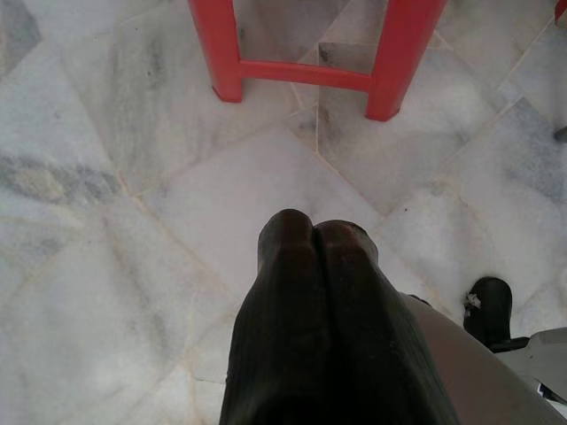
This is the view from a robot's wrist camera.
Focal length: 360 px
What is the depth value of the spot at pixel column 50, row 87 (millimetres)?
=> 685
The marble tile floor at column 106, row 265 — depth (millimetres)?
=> 657
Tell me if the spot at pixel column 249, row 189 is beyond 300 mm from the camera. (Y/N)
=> Y
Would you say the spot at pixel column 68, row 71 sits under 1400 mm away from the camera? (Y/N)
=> Y
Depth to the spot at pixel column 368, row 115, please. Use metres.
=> 0.633
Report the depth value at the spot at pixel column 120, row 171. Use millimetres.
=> 664
